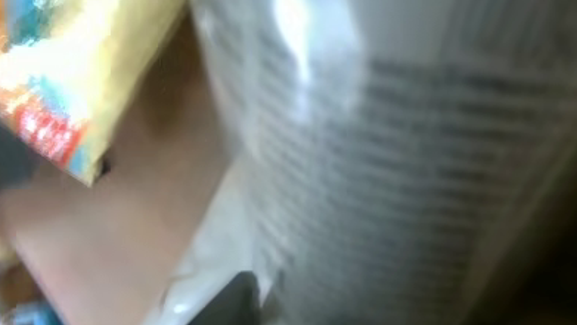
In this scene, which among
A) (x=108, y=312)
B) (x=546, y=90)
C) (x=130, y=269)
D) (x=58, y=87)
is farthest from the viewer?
(x=108, y=312)

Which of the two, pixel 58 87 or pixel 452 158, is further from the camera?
pixel 58 87

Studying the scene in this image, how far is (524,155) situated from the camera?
0.062 meters

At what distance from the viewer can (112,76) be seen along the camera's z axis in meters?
0.125

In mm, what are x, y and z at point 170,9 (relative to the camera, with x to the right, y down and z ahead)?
(-27, -36, 113)

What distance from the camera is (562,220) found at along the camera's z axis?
0.221 ft

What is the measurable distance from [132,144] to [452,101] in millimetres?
170

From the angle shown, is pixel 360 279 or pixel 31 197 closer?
pixel 360 279

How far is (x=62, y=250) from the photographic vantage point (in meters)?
0.420

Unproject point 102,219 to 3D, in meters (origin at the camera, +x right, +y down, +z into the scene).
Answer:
(-0.103, 0.031, 0.284)

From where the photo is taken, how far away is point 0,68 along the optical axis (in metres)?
0.132

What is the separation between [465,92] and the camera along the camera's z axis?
0.058 metres

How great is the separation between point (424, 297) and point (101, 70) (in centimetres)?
9.4

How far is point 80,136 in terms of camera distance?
14.4cm

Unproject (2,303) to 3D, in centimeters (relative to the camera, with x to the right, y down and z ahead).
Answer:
(-116.7, 57.4, 215.9)

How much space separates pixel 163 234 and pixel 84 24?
0.118m

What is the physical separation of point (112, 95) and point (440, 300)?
0.097 m

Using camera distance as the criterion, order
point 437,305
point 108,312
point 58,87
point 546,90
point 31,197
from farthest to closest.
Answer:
point 31,197
point 108,312
point 58,87
point 437,305
point 546,90

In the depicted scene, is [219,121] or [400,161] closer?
[400,161]

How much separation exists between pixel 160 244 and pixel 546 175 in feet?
0.606

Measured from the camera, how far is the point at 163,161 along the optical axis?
185mm

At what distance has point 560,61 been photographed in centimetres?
5.4

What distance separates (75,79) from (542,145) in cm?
11.1
